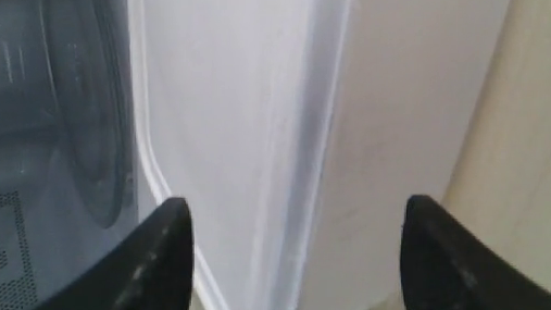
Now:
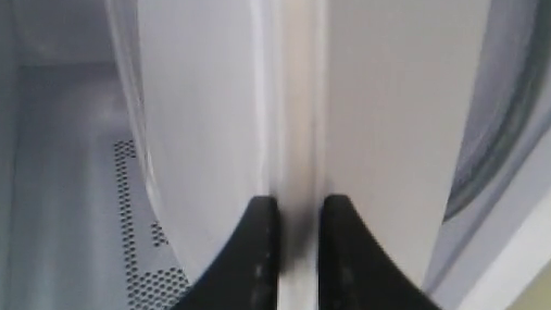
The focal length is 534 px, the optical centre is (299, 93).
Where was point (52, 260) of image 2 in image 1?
out of view
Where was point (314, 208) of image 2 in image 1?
moved
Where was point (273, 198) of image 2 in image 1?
moved
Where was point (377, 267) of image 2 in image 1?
on the gripper
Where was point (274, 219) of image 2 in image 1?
on the gripper
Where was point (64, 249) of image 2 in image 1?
out of view
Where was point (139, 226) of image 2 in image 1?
out of view
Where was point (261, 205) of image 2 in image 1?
on the gripper
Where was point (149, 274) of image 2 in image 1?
out of view
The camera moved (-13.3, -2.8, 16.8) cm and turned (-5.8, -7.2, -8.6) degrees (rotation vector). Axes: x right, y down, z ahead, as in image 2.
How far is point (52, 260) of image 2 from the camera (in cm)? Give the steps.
Match in image 1: out of view, so can't triangulate
Estimated depth ≈ 29.8 cm
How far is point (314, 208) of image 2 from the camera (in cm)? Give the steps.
Match in image 1: it moved, so can't triangulate
Estimated depth ≈ 11.0 cm
